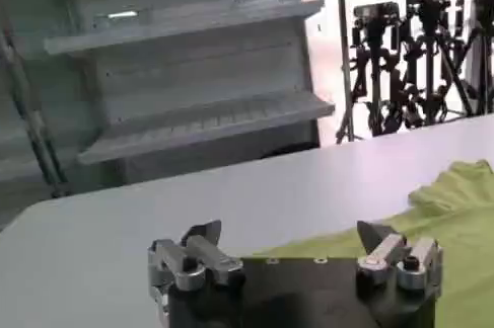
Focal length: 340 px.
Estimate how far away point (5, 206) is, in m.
1.42
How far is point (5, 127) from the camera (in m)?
1.38
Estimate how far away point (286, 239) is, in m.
0.42
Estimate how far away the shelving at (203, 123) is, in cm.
126.2
